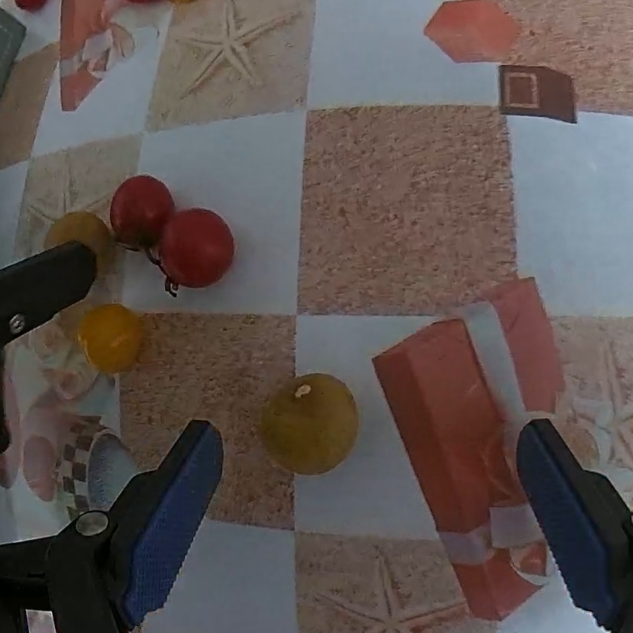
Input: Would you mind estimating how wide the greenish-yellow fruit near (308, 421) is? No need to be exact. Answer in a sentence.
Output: I'd say 3 centimeters.
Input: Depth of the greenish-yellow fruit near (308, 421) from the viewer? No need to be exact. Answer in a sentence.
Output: The camera is 11 centimeters from the greenish-yellow fruit near (308, 421).
